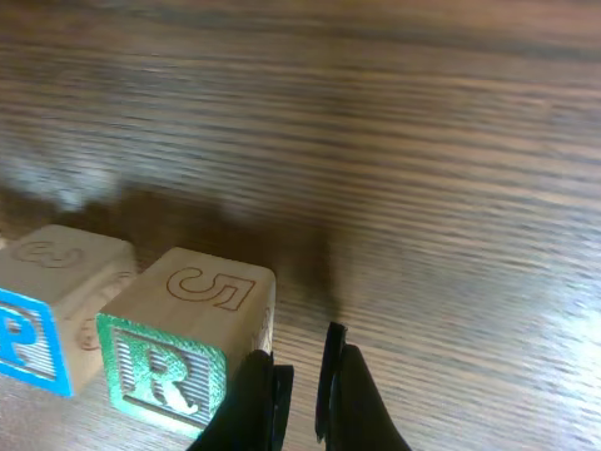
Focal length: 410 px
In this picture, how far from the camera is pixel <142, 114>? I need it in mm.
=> 95 millimetres
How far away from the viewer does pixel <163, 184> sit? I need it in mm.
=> 102 millimetres
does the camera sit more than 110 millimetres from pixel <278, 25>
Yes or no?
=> no
